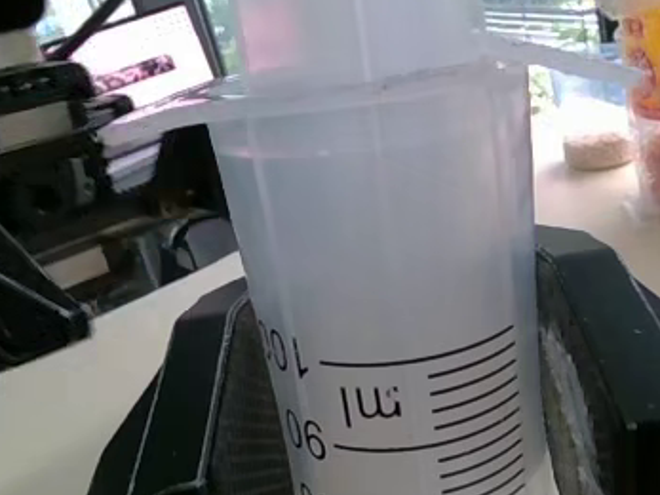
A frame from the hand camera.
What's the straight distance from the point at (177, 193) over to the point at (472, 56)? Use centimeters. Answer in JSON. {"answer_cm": 12.1}
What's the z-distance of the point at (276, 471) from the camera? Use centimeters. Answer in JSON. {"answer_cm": 8.4}
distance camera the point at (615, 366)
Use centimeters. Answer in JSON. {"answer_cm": 6.6}
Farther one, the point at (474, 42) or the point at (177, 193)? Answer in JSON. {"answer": "point at (177, 193)"}
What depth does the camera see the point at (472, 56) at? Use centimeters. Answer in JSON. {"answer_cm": 7.6}
